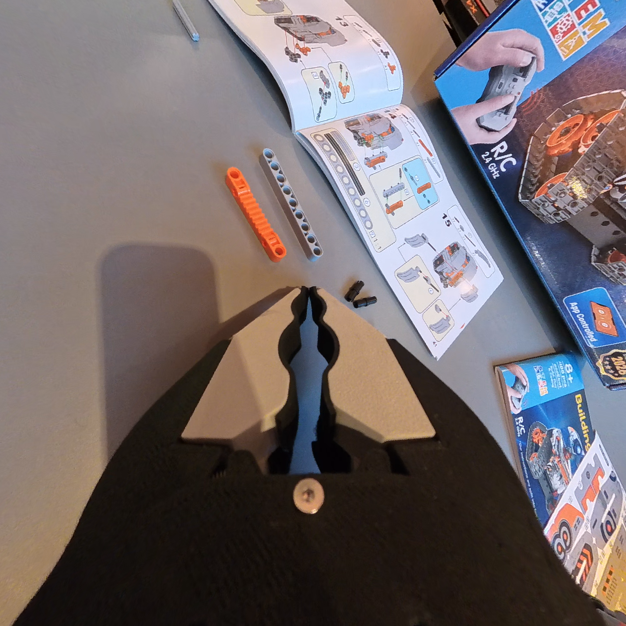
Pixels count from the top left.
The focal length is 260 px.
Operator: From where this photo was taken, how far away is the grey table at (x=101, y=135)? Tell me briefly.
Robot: The depth is 126 mm.
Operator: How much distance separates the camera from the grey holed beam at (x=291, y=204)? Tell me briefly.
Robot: 162 mm.
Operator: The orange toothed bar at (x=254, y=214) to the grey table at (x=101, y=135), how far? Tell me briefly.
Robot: It's about 78 mm.
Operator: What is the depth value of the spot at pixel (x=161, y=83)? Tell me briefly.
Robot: Close to 144 mm.
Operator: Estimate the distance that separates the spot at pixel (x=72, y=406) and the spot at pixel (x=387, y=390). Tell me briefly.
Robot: About 119 mm, straight-line.
